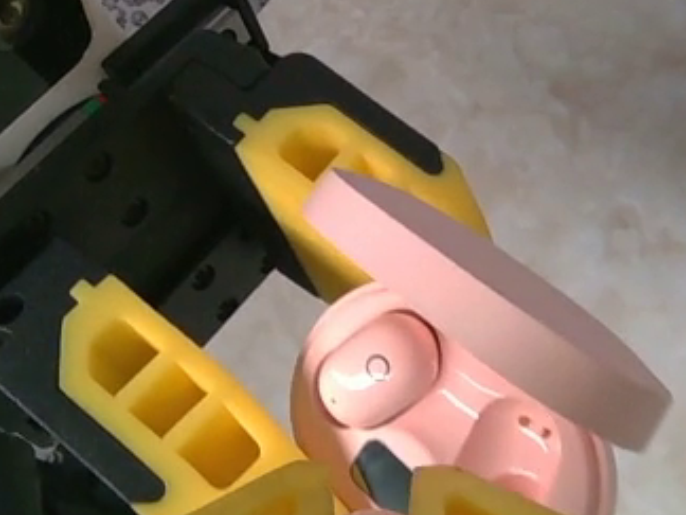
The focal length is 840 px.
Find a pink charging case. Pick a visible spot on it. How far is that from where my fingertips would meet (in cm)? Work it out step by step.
Where the fingertips would meet: pixel (376, 510), depth ≈ 9.3 cm
Pink charging case: pixel (377, 414), depth ≈ 13.5 cm
Forward = object depth − fingertip depth = 13.5 − 9.3 = 4.2 cm
Right of the fingertips ≈ 0.0 cm
Down from the fingertips ≈ 0.0 cm
Distance = √(forward² + right² + down²) = √(4.2² + 0.0² + 0.0²) = 4.2 cm
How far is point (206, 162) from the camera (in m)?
0.184
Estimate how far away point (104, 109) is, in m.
0.172
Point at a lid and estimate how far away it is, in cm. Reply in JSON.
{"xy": [481, 297], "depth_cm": 11.0}
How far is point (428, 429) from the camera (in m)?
0.133
